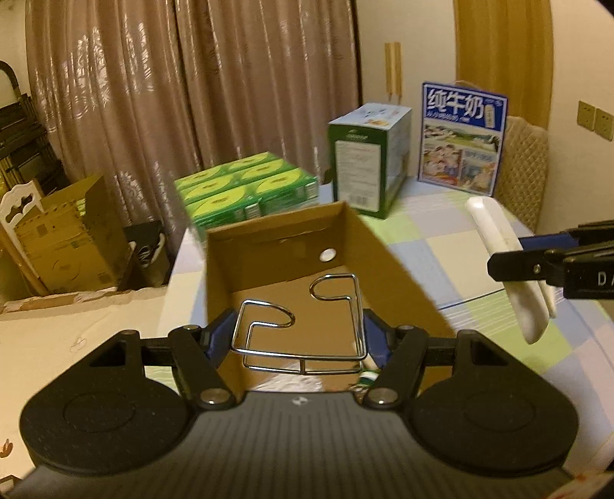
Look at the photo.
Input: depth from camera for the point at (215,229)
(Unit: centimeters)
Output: Seen from the camera, the point at (215,229) lies at a depth of 39.6 cm.
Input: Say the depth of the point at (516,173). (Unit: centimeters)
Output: Seen from the camera, the point at (516,173) lies at a depth of 73.6 cm.
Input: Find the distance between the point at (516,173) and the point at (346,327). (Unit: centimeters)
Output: As the crow flies, the point at (516,173) to the point at (346,327) is 81.8 cm.
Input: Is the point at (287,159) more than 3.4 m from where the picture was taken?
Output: No.
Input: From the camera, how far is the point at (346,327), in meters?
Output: From the lens, the point at (346,327) is about 0.396 m away.
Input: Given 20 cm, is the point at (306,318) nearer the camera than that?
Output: No.
